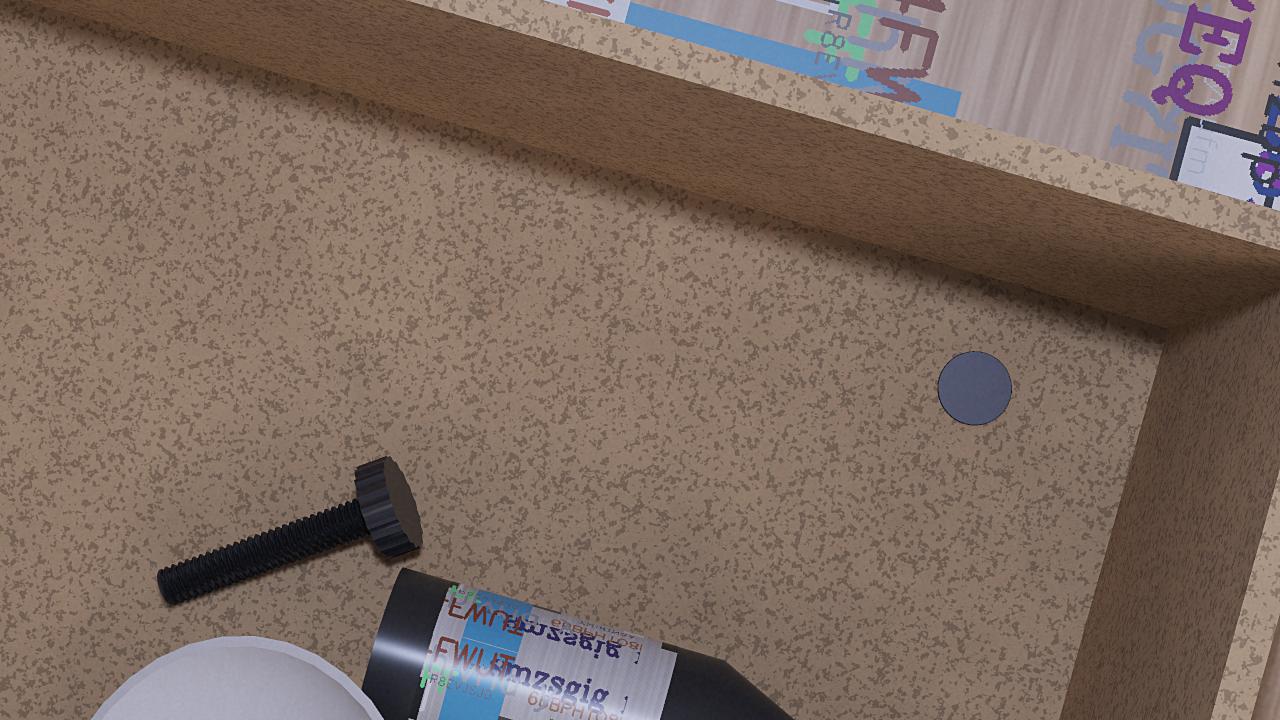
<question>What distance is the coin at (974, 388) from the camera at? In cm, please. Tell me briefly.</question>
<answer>Looks like 90.0 cm.</answer>
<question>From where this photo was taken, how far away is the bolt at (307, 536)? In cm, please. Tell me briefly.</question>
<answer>Somewhere near 88.2 cm.</answer>
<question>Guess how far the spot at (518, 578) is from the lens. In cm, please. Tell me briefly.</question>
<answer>The depth is 89.9 cm.</answer>
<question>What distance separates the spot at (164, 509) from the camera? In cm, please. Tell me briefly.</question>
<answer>The depth is 90.0 cm.</answer>
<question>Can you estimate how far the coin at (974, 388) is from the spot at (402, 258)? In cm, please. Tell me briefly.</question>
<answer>Around 17.6 cm.</answer>
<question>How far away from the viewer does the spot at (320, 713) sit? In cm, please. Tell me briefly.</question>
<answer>Approximately 86.1 cm.</answer>
